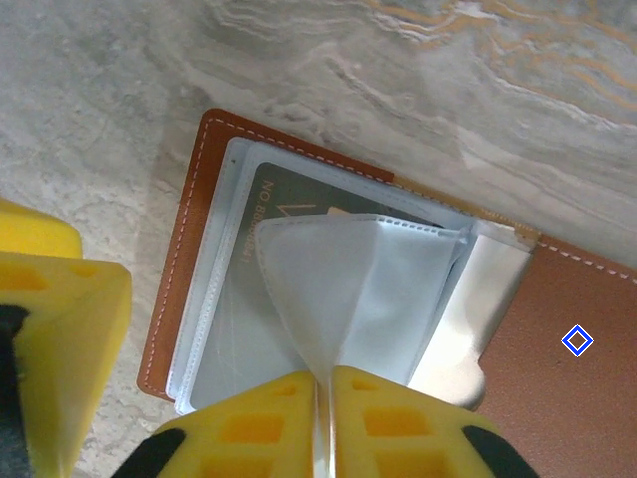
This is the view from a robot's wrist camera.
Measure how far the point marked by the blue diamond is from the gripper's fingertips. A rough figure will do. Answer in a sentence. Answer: The point marked by the blue diamond is 0.08 m away.
